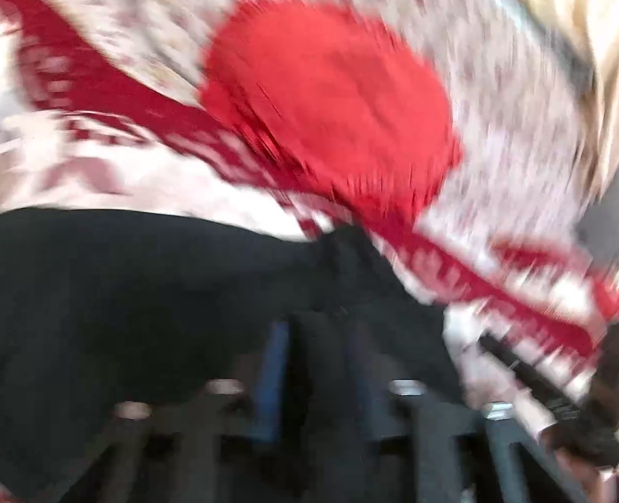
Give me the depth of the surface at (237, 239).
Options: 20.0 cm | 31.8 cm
20.0 cm
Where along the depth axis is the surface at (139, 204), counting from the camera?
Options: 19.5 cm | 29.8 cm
19.5 cm
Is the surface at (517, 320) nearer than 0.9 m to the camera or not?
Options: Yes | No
Yes
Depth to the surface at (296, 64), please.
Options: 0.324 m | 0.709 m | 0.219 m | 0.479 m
0.324 m
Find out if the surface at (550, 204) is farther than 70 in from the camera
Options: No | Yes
No
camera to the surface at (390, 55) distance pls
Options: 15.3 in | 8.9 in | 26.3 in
15.3 in
